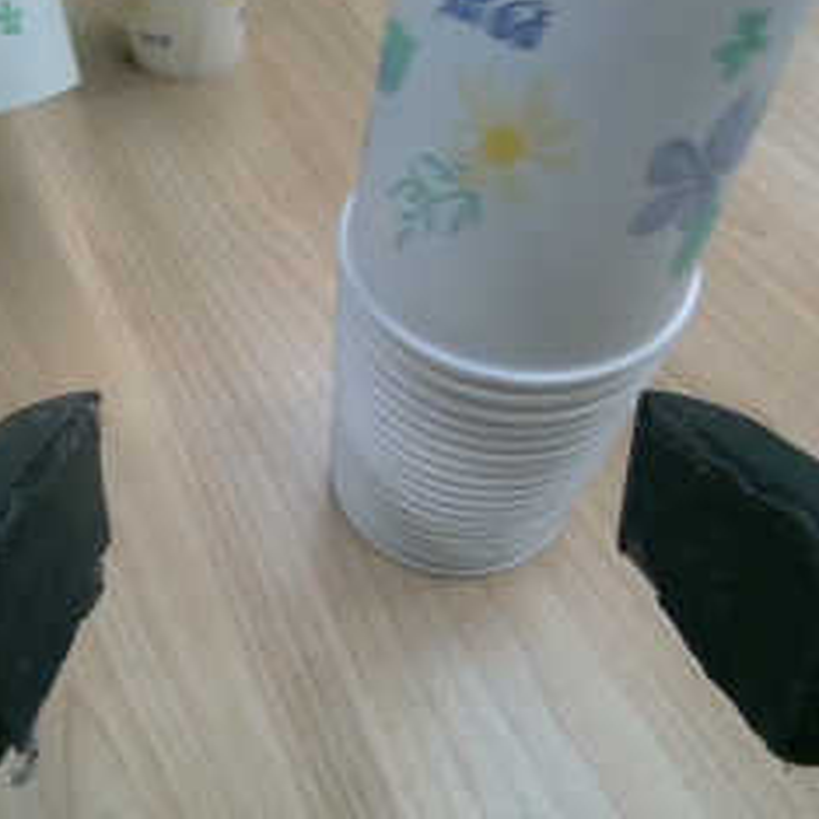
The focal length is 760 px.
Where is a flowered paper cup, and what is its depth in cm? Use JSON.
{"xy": [575, 92], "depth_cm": 9.8}
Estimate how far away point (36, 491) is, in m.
0.076
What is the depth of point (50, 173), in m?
0.314
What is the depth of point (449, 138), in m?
0.110
